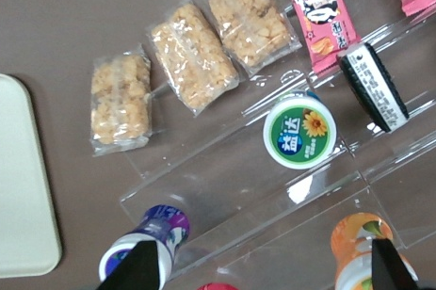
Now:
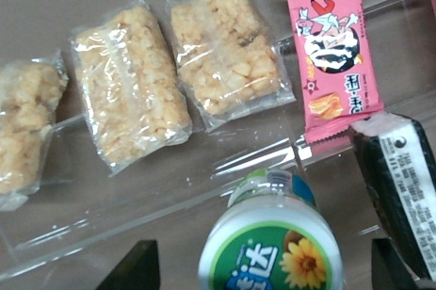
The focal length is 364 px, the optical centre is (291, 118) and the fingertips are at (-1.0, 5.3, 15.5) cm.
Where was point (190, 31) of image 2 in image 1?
[225, 13]
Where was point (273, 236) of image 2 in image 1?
[296, 112]
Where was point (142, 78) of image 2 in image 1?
[201, 51]
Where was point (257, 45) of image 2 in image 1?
[270, 15]
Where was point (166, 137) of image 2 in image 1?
[224, 86]
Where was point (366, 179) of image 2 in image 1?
[348, 83]
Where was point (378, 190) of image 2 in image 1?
[354, 87]
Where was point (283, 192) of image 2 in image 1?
[299, 94]
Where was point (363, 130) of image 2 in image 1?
[341, 54]
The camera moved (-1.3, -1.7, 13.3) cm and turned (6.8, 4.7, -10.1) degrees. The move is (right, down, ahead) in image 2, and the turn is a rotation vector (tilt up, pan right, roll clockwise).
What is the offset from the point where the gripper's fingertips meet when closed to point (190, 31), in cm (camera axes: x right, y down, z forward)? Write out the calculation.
Same point in image 1: (225, 13)
Lens distortion: small
Without the rotation = (225, 13) rotated by (-6.8, -4.7, 10.1) degrees = (212, 45)
Shift in x = 212 - 190 = 22 px
Pixels from centre = 212 - 291 = -79 px
Depth = (focal length × move right - pixels from centre × move ahead) / shift = (364 × (-1.3) - (-79) × 13.3) / 22 = (-473.2 - (-1050.7)) / 22 = 577.5 / 22 = 26.2 cm
Right of the camera = (x - centre x) × depth / focal length = (190 - 291) × 26.2 / 364 = -7.3 cm
Down from the camera = (y - centre y) × depth / focal length = (31 - 118) × 26.2 / 364 = -6.3 cm
Offset = (right, down, depth) - fingertips = (-7.3, -6.3, 26.2) - (-1.0, 5.3, 15.5) = (-6.3, -11.6, 10.7) cm
Between the fingers? no
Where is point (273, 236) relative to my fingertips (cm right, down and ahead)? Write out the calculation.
Same point in image 1: (296, 112)
Lens distortion: small
Without the rotation = (296, 112) rotated by (-6.8, -4.7, 10.1) degrees = (263, 154)
Shift in y = 154 - 236 = -82 px
Pixels from centre = 154 - 118 = 36 px
Depth = (focal length × move down - pixels from centre × move ahead) / shift = (364 × (-1.7) - 36 × 13.3) / (-82) = (-618.8 - 478.8) / (-82) = -1097.6 / (-82) = 13.4 cm
Right of the camera = (x - centre x) × depth / focal length = (273 - 291) × 13.4 / 364 = -0.7 cm
Down from the camera = (y - centre y) × depth / focal length = (236 - 118) × 13.4 / 364 = 4.3 cm
Offset = (right, down, depth) - fingertips = (-0.7, 4.3, 13.4) - (-1.0, 5.3, 15.5) = (0.3, -1.0, -2.1) cm
Between the fingers? maybe
